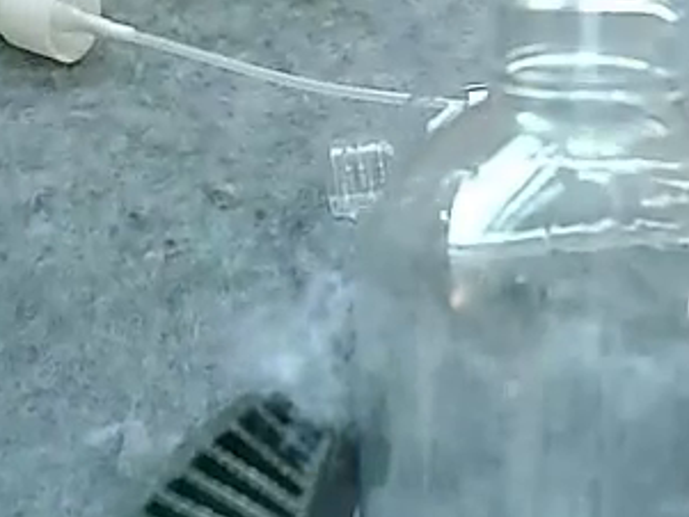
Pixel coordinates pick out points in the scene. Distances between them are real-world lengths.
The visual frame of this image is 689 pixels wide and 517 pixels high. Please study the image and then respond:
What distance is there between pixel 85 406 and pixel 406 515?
12.4cm

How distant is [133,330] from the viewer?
0.764 feet

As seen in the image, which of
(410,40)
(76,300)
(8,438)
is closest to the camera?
(8,438)

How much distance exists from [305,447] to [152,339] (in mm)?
126

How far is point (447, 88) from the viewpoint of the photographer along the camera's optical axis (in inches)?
11.20

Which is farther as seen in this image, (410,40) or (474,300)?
(410,40)

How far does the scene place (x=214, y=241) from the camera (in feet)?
0.814

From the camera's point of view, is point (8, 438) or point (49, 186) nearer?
point (8, 438)

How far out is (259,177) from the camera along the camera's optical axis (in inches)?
10.28

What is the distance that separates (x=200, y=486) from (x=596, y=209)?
0.048m

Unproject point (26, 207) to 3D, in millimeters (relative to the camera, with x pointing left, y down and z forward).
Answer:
(75, -12, 253)

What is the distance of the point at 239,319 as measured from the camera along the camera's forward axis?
235mm

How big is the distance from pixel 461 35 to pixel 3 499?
174 millimetres

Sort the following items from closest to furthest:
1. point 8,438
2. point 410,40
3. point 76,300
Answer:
point 8,438, point 76,300, point 410,40

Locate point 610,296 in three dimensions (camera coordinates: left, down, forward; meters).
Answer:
(-0.026, 0.004, 0.099)

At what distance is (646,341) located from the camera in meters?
0.099

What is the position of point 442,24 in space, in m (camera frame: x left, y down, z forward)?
(-0.029, -0.070, 0.302)

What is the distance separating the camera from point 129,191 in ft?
0.843

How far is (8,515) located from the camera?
0.207 metres

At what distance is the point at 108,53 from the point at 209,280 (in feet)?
0.272

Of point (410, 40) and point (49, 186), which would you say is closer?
point (49, 186)

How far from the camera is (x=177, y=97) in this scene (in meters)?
0.278
